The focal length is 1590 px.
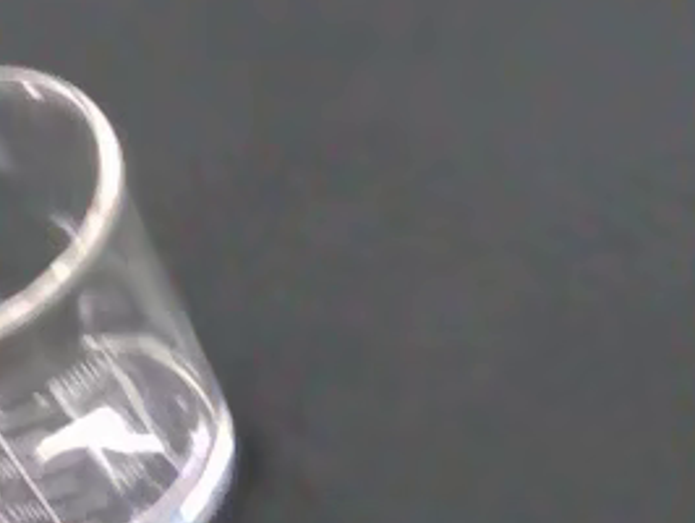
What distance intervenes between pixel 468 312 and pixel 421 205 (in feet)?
0.118

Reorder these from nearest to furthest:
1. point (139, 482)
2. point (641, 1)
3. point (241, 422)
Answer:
point (139, 482) → point (241, 422) → point (641, 1)

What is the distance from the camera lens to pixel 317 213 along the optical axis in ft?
1.334

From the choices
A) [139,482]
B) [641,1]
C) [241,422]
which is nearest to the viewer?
[139,482]

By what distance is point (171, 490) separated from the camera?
0.344m

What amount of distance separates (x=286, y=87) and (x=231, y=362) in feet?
0.295

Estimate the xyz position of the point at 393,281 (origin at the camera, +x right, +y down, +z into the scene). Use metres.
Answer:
(0.011, 0.005, 0.389)

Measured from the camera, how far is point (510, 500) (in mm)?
348

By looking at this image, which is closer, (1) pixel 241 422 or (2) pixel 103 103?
(1) pixel 241 422

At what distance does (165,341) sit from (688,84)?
0.165 meters

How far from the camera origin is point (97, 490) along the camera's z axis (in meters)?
0.330

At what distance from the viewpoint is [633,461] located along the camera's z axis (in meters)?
0.350

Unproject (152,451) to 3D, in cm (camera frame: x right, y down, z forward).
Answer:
(-4.1, 4.0, 33.3)

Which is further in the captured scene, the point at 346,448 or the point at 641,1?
the point at 641,1

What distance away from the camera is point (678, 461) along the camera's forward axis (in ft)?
1.141

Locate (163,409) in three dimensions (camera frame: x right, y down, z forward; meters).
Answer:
(-0.038, 0.031, 0.329)

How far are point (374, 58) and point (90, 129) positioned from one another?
14.8cm

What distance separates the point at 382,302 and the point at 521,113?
67 millimetres

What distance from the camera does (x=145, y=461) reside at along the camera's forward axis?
1.090ft

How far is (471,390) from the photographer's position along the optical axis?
0.367 m

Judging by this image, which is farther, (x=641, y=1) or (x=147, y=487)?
(x=641, y=1)

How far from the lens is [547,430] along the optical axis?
0.357 meters

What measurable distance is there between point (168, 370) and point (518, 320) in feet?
0.304
